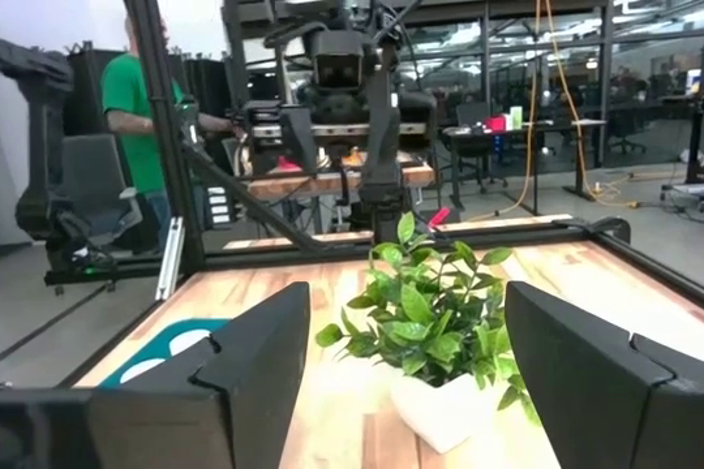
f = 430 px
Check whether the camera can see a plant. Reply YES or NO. YES
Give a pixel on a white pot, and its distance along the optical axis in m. (438, 404), 0.320 m
